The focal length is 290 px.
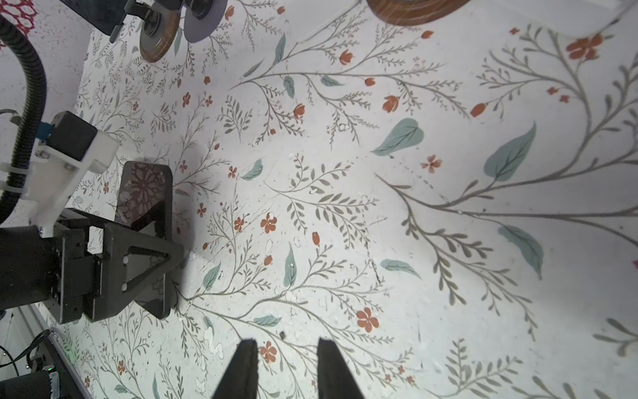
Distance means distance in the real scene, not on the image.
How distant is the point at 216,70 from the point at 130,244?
0.194 m

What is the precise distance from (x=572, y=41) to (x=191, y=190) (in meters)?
0.314

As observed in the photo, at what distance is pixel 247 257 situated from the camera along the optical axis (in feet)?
0.827

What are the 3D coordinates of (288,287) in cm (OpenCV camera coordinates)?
(-2.5, 6.5, 22.8)

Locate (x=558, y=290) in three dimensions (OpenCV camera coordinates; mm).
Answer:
(114, 41, 154)

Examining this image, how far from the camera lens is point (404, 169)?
0.196m

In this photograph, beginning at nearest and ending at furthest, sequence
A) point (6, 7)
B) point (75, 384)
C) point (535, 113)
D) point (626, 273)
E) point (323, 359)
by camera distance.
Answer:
point (323, 359) < point (626, 273) < point (535, 113) < point (75, 384) < point (6, 7)

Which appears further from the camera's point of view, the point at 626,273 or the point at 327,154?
the point at 327,154

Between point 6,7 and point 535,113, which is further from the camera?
point 6,7

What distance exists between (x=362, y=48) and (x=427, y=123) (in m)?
0.078

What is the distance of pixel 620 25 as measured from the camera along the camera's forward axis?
0.155 m

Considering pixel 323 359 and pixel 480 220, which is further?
pixel 480 220

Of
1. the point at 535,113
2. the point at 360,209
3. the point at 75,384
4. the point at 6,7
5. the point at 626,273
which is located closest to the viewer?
the point at 626,273

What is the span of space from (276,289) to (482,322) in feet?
0.455

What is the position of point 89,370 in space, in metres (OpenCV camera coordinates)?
(-0.313, 0.218, 0.364)

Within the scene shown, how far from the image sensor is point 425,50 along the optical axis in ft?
0.654

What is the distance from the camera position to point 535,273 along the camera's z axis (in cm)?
15.9

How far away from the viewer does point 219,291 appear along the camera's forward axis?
26.4 cm

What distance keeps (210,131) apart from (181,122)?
59mm

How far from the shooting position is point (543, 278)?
0.158 metres

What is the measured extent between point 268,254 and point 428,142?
14.6 cm

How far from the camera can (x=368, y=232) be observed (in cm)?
20.2

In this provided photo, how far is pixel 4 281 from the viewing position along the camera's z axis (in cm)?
17.3
